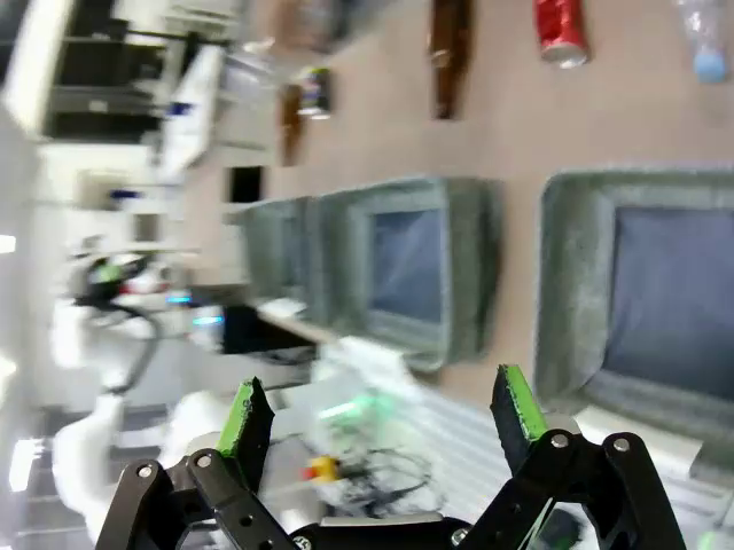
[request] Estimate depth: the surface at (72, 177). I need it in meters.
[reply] 4.121
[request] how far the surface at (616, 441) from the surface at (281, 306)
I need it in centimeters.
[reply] 78.5
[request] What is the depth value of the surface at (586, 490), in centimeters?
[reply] 9.3
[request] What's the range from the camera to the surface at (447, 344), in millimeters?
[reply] 452
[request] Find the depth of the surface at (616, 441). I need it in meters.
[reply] 0.095
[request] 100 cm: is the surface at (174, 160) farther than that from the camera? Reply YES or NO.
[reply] YES
